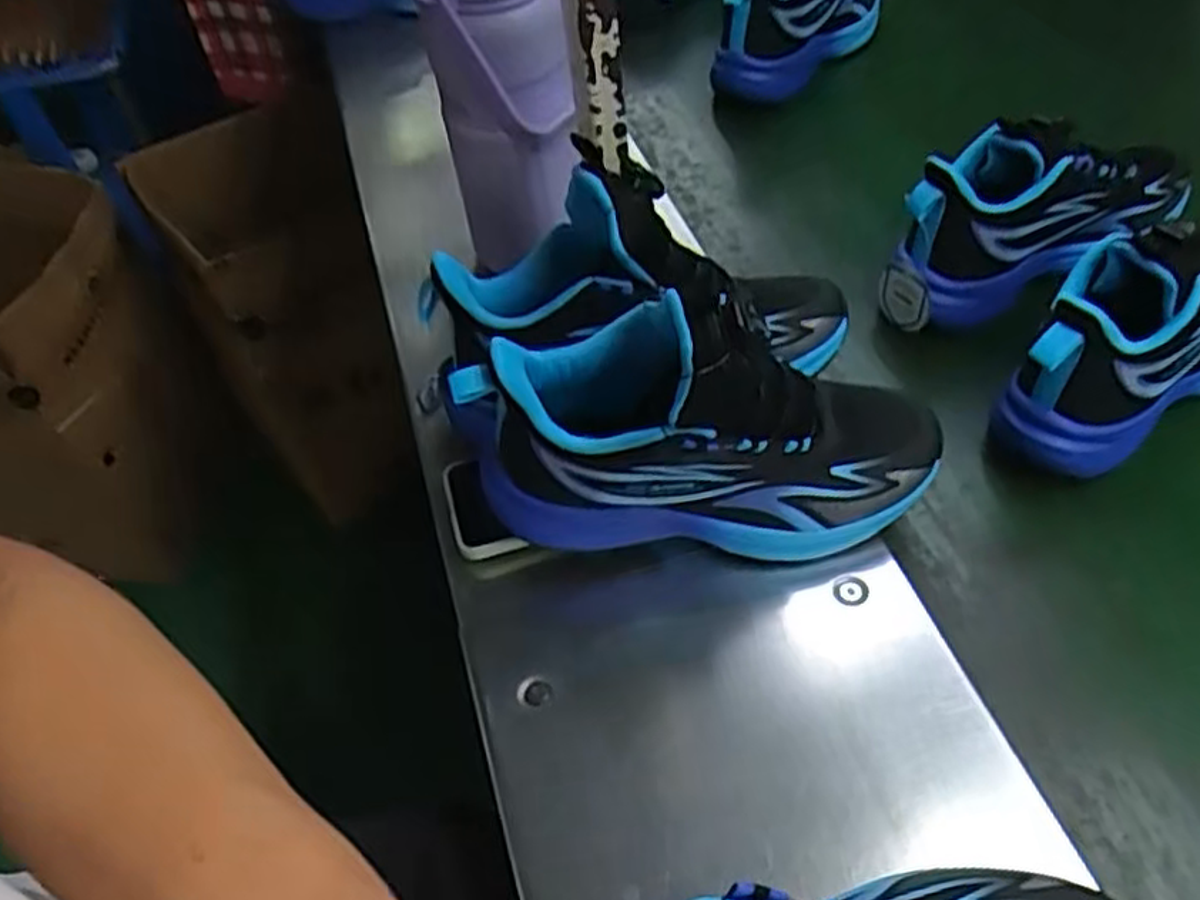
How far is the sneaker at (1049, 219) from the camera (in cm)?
63.2
